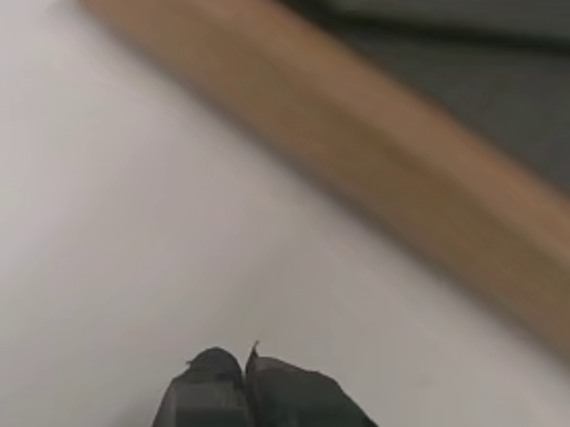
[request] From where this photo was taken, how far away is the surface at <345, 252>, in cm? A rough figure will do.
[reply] 14 cm.
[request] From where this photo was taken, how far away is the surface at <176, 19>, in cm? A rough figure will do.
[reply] 14 cm.
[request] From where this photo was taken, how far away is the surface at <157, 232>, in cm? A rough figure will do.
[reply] 13 cm.
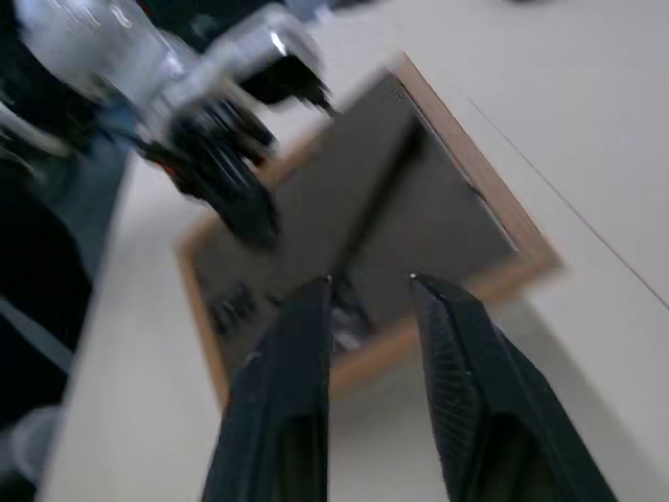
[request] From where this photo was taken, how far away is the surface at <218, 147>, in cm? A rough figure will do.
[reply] 22 cm.
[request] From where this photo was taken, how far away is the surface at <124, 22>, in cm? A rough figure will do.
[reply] 24 cm.
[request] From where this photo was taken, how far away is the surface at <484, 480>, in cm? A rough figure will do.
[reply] 6 cm.
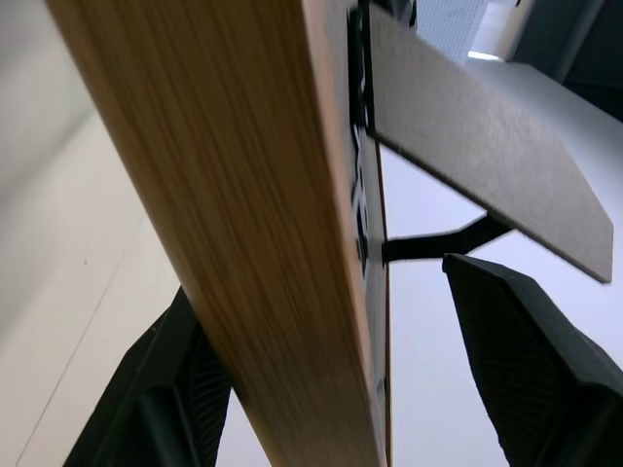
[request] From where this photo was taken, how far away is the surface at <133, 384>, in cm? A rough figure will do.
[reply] 6 cm.
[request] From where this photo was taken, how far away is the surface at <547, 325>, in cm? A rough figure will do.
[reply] 7 cm.
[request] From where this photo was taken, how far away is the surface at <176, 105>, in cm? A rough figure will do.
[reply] 5 cm.
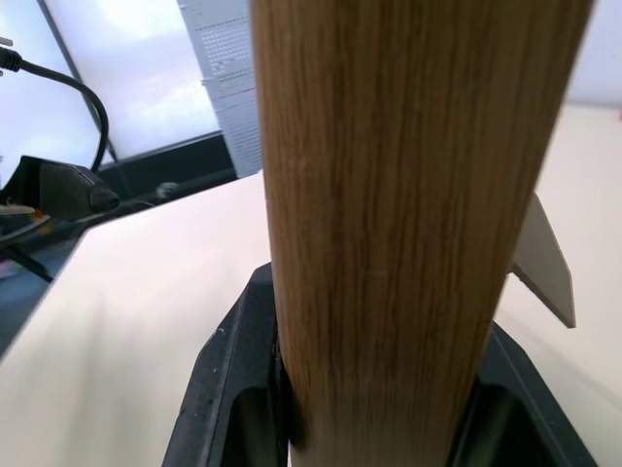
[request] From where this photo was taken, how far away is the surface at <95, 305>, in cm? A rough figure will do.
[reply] 40 cm.
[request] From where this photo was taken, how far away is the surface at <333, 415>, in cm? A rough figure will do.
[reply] 6 cm.
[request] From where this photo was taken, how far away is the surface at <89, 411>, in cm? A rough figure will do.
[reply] 26 cm.
